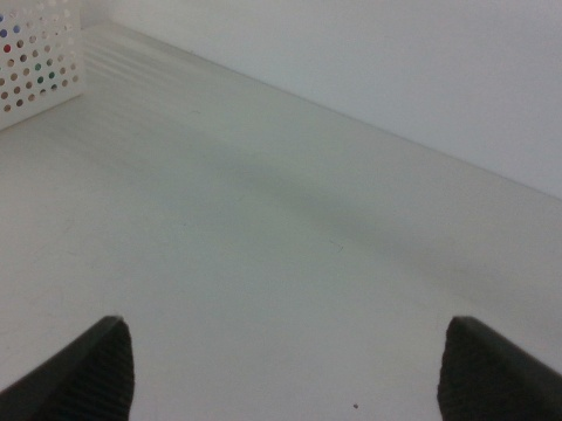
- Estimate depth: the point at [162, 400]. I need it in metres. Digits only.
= 0.36
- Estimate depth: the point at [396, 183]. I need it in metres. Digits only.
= 0.56
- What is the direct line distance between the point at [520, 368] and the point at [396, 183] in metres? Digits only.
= 0.48
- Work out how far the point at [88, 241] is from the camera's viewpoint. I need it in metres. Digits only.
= 0.47
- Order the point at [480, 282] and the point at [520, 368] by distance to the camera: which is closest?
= point at [520, 368]
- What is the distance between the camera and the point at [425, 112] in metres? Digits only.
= 0.60
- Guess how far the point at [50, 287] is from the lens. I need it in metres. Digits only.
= 0.43
